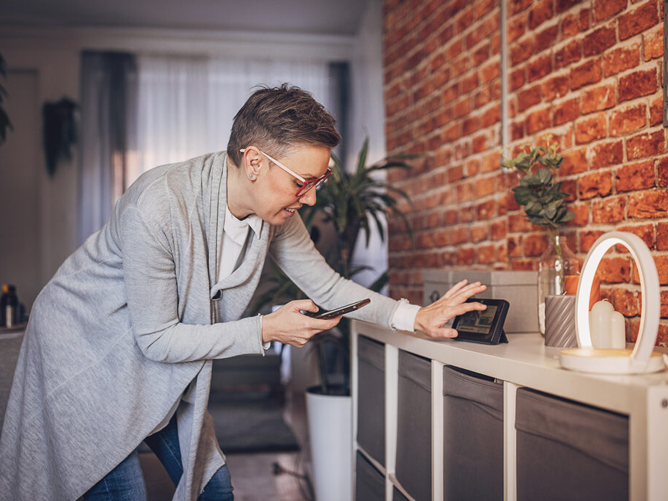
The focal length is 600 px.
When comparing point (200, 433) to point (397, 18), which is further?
point (397, 18)

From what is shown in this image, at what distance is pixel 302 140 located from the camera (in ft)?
4.82

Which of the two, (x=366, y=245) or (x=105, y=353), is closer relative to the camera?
(x=105, y=353)

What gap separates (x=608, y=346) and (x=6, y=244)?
19.3 ft

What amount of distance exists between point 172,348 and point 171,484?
1.00 metres

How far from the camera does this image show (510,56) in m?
2.16

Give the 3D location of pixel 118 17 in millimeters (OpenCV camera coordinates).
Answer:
(-2017, -2181, 5637)

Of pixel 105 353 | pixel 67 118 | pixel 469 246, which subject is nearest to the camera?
pixel 105 353

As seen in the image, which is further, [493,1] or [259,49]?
[259,49]

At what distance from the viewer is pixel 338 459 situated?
2359mm

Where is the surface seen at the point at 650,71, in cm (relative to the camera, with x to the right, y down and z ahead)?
(79, -45, 151)

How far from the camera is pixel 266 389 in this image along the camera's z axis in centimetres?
532

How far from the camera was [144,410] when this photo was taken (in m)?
1.53

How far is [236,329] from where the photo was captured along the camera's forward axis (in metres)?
1.47

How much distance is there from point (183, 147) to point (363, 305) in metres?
4.83

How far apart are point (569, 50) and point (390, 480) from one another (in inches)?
55.3

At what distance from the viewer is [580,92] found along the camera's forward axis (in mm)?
1783

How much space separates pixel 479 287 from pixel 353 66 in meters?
5.10

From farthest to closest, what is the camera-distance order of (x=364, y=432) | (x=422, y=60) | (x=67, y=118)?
(x=67, y=118) → (x=422, y=60) → (x=364, y=432)

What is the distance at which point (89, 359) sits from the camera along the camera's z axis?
1525 mm

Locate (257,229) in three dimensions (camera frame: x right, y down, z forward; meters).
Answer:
(-0.21, -0.06, 1.63)

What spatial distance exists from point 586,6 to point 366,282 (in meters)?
3.53

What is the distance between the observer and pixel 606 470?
36.5 inches
